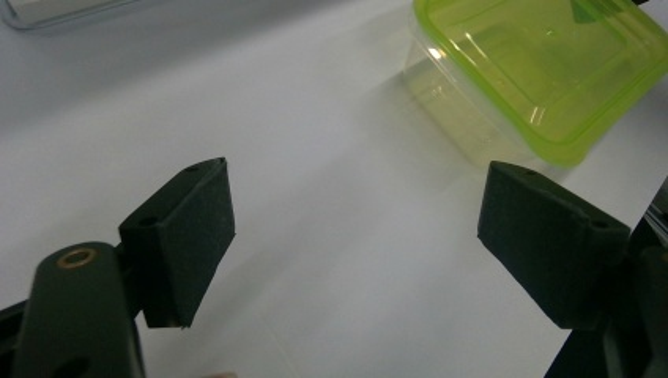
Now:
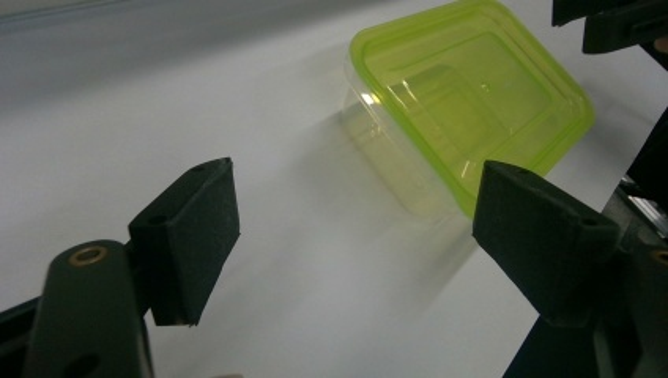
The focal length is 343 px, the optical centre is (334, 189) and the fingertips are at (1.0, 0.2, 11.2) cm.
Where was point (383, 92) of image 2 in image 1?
[450, 46]
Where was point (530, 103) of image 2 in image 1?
[600, 47]
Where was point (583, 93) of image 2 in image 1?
[661, 30]
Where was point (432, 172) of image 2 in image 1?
[503, 119]
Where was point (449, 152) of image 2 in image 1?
[518, 100]
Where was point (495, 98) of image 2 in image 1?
[561, 45]
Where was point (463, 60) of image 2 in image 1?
[526, 10]
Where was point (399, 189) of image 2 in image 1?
[463, 145]
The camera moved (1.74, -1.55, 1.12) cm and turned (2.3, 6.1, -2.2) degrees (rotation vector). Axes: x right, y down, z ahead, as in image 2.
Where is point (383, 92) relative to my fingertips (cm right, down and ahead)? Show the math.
In image 1: (450, 46)
Lens distortion: small
With the camera's turn undone = (450, 46) rotated by (-2.3, -6.1, 2.2) degrees = (414, 70)
Shift in x = 414 - 383 = 31 px
Pixels from centre = 414 - 334 = 80 px
Depth = (focal length * move right - pixels from centre * move ahead) / shift = (343 * 1.74 - 80 * 1.12) / 31 = (596.82 - 89.6) / 31 = 507.22 / 31 = 16.4 cm
Right of the camera = (x - centre x) * depth / focal length = (383 - 334) * 16.4 / 343 = 2.3 cm
Down from the camera = (y - centre y) * depth / focal length = (92 - 189) * 16.4 / 343 = -4.6 cm
From the fingertips = (right, down, depth) - fingertips = (2.3, -4.6, 16.4) - (1.0, 0.2, 11.2) = (1.3, -4.8, 5.2) cm
Between the fingers? no
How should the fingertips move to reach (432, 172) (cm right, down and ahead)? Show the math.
In image 1: (503, 119)
Lens distortion: small
With the camera's turn undone = (503, 119) rotated by (-2.3, -6.1, 2.2) degrees = (461, 142)
Shift in y = 142 - 172 = -30 px
Pixels from centre = 142 - 189 = -47 px
Depth = (focal length * move down - pixels from centre * move ahead) / shift = (343 * (-1.55) - (-47) * 1.12) / (-30) = (-531.65 - (-52.64)) / (-30) = -479.01 / (-30) = 16.0 cm
Right of the camera = (x - centre x) * depth / focal length = (432 - 334) * 16.0 / 343 = 4.6 cm
Down from the camera = (y - centre y) * depth / focal length = (172 - 189) * 16.0 / 343 = -0.8 cm
From the fingertips = (right, down, depth) - fingertips = (4.6, -0.8, 16.0) - (1.0, 0.2, 11.2) = (3.6, -1.0, 4.8) cm
Between the fingers? no
